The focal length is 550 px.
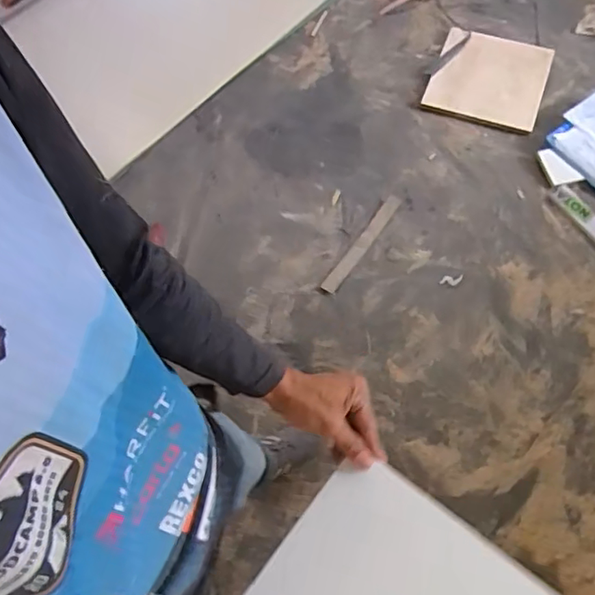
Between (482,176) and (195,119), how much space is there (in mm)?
939

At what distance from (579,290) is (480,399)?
448mm

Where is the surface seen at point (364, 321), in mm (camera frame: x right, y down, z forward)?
(184, 65, 1523)

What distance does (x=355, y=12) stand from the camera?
2.006 meters

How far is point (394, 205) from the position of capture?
1667 mm

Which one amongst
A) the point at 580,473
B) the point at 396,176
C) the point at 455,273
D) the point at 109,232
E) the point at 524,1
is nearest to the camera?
the point at 109,232

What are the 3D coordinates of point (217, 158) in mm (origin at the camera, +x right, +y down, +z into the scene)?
(-257, -450, 1782)

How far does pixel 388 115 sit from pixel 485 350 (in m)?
0.816

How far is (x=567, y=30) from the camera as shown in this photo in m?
1.857

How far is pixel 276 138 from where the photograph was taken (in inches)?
71.59

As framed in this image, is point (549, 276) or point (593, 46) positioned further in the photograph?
point (593, 46)

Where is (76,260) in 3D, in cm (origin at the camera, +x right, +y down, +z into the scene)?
(-12.6, -2.1, 31.5)

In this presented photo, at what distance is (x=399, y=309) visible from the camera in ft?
4.987

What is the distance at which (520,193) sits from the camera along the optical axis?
5.400ft

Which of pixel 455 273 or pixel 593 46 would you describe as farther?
pixel 593 46

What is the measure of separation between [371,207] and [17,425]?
1.475 m

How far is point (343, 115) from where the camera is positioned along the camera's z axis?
5.921 ft

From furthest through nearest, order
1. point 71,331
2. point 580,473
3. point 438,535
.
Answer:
point 580,473, point 438,535, point 71,331

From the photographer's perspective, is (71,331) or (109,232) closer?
(71,331)

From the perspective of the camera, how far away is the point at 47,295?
0.291 metres

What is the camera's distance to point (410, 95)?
6.016 feet

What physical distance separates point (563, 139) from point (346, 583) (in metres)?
1.517

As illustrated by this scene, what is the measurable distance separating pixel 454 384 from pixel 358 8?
1417mm
